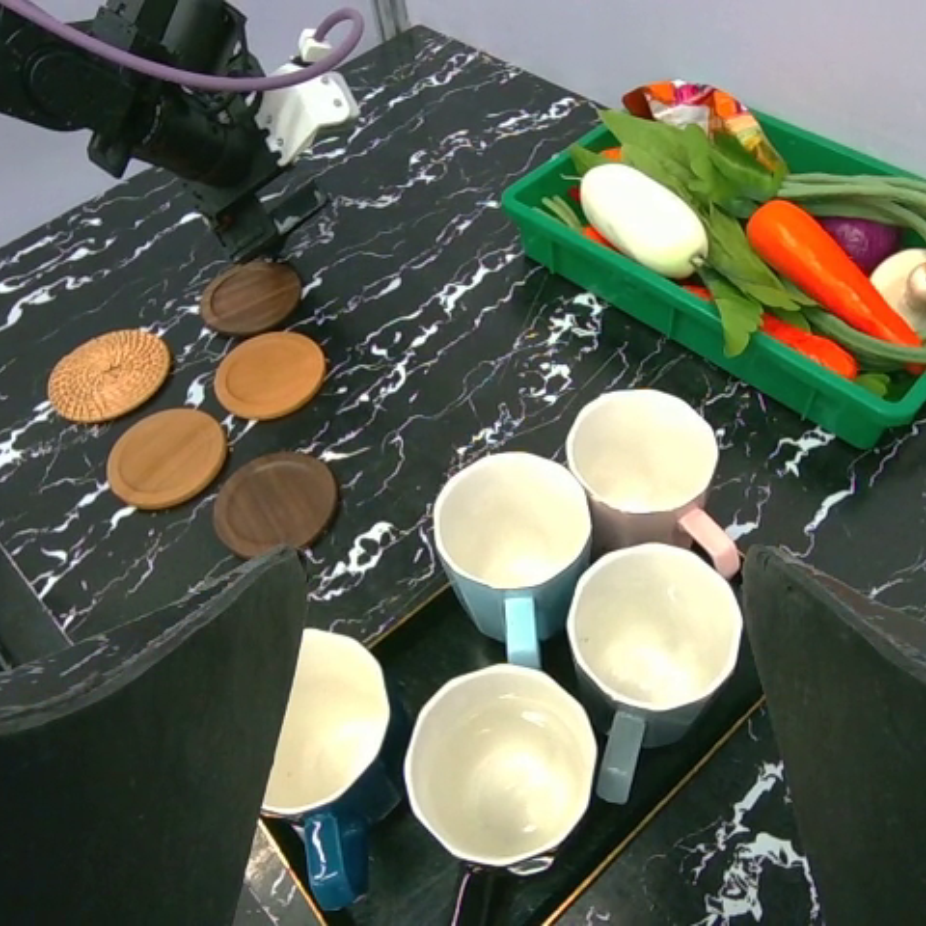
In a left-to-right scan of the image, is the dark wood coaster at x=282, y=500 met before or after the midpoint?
before
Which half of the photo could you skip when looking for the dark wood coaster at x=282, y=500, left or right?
right
